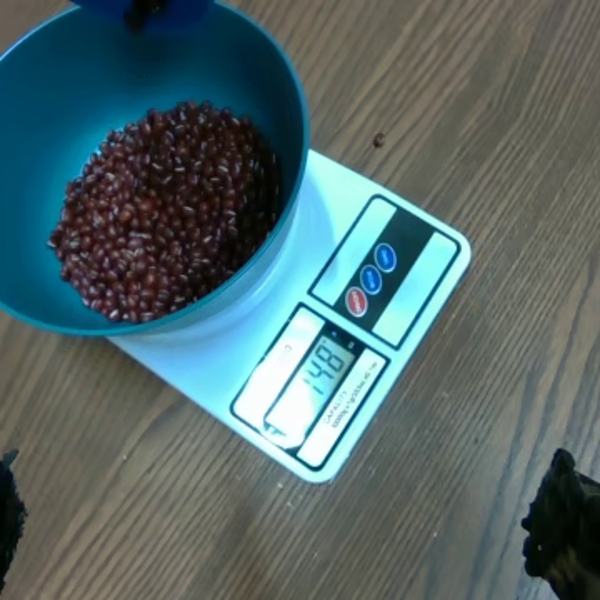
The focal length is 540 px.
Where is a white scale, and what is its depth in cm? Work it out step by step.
Location: (289, 364)
Opposite edges: (216, 418), (380, 187)
Span in the image = sqrt((380 - 216)^2 + (418 - 187)^2) = 283 px
Real span ≈ 15.1 cm
Distance = focal length * real span / span in the image = 540 * 15.1 / 283 = 28.8 cm
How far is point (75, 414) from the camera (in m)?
0.31
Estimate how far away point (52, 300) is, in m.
0.26
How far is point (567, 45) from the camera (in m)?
0.33
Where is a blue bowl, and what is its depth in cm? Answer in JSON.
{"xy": [77, 80], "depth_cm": 28.2}
